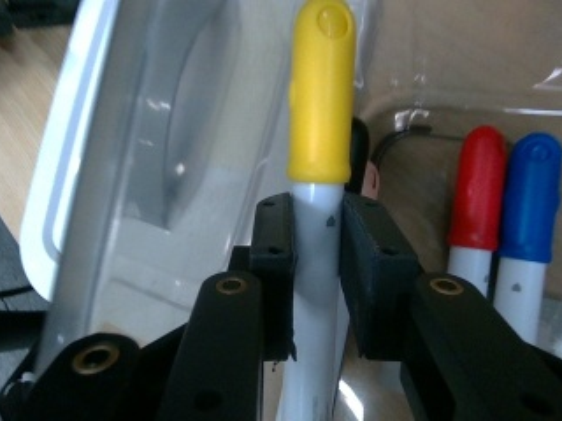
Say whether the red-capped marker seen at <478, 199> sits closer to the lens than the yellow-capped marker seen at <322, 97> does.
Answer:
no
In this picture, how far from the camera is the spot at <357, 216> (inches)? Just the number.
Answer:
3.6
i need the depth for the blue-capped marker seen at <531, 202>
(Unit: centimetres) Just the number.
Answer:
13.7
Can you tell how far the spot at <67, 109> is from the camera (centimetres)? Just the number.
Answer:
22.2
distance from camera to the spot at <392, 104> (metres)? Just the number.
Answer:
0.174
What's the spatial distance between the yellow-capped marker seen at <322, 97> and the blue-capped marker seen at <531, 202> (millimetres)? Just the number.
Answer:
93
